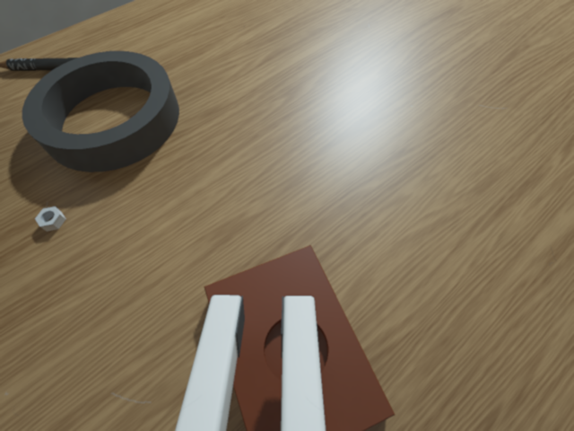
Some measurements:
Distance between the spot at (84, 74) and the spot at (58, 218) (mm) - 123mm
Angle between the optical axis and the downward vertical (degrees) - 30 deg
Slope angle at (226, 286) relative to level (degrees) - 0 deg
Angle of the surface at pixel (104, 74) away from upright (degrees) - 0 deg
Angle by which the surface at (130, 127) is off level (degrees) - 1 deg
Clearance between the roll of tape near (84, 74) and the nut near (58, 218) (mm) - 33mm
